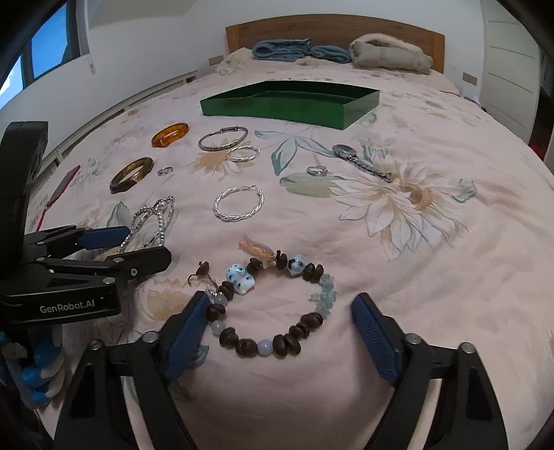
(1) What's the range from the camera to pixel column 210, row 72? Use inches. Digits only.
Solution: 63.8
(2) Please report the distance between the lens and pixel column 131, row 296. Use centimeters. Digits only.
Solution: 11.2
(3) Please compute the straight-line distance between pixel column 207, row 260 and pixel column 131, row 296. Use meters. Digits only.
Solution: 0.060
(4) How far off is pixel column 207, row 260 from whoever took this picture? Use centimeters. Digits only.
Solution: 13.1
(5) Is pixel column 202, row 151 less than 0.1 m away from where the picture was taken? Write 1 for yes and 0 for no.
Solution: 0
